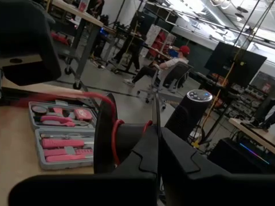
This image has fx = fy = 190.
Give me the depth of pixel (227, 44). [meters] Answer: I'd say 2.45 m.
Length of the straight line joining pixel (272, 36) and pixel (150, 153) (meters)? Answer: Approximately 6.15 m.
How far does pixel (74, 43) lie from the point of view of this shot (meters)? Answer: Maybe 3.05 m.
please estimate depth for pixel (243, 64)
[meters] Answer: Its depth is about 2.21 m.
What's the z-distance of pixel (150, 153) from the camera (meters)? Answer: Pixel (150, 153) sits about 0.07 m away.
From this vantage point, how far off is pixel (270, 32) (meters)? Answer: 4.80 m from the camera.
